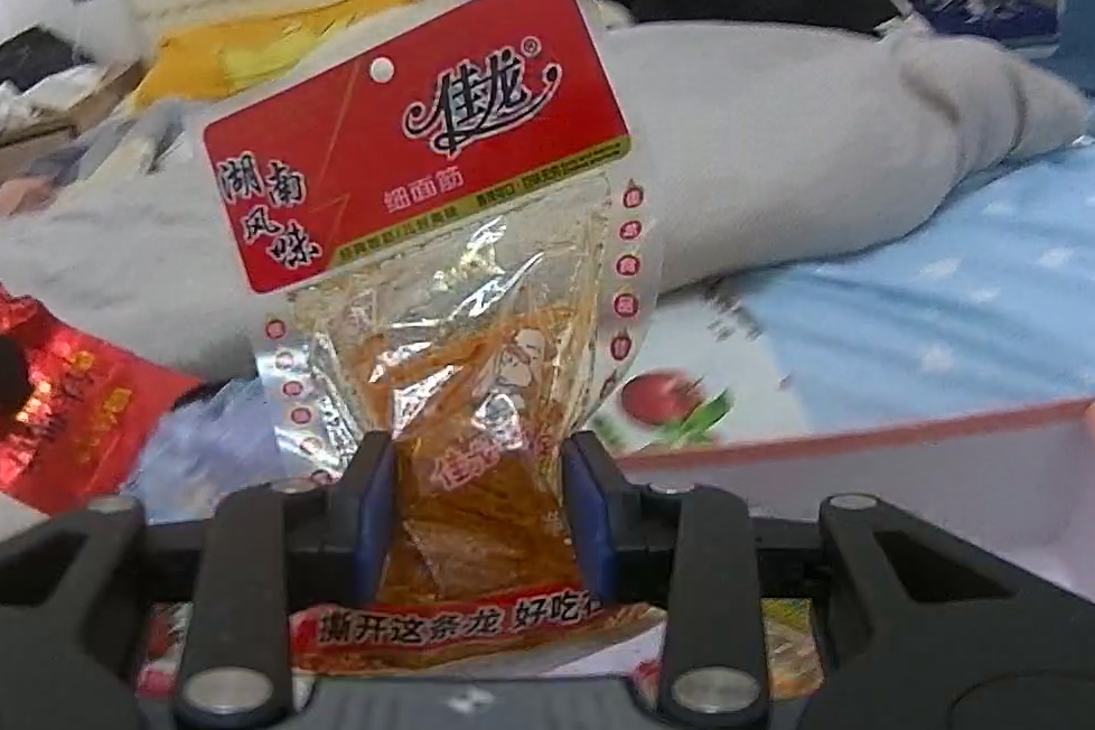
Operator: Planning a pinch grasp on the red label located at (489, 103): how wide is it (millimeters)? Number only.
Robot: 42
